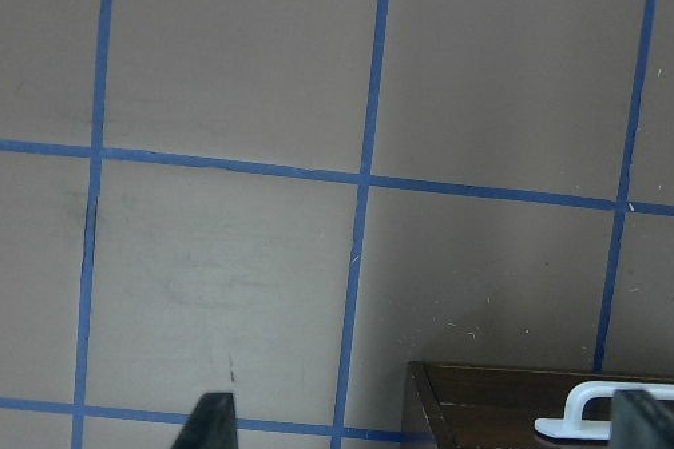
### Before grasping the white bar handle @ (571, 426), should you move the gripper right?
Yep

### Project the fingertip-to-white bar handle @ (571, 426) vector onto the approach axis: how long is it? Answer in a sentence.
Projected onto the approach axis, the distance from the fingertips to the white bar handle @ (571, 426) comes to 239 mm.

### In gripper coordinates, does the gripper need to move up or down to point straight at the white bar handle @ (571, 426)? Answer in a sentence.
In the tool frame, the vertical direction toward the white bar handle @ (571, 426) is down.

